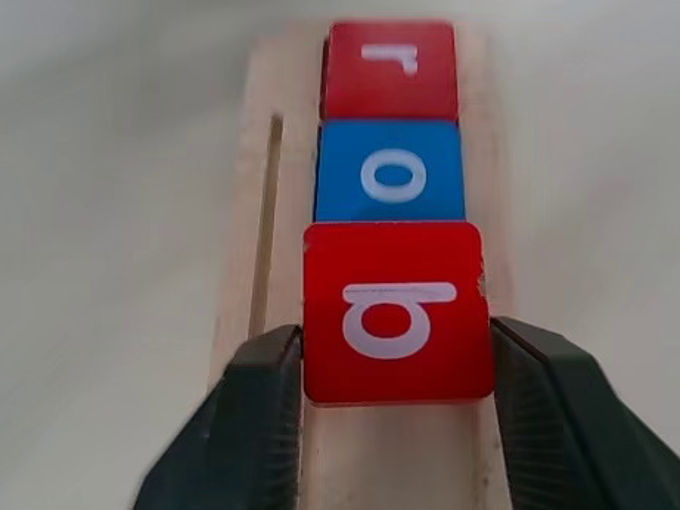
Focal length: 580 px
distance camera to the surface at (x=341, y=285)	4.0 inches.
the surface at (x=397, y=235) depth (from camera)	4.1 inches.
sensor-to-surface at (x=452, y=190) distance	4.6 inches.
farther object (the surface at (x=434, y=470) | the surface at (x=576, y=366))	The surface at (x=434, y=470).
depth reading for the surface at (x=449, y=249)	4.1 inches.
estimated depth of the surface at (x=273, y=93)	5.6 inches.
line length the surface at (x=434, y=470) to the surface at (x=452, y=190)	2.1 inches.
